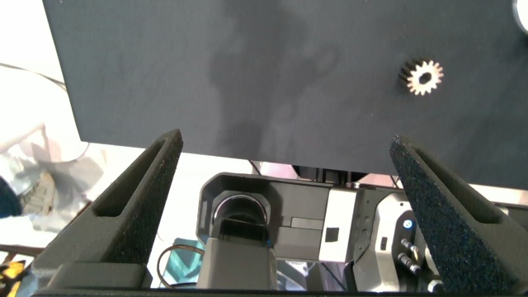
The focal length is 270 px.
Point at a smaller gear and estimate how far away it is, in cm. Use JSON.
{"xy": [422, 74], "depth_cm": 32.8}
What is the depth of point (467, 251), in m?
0.077
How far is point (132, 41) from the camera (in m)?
0.320
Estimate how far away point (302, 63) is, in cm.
33.6
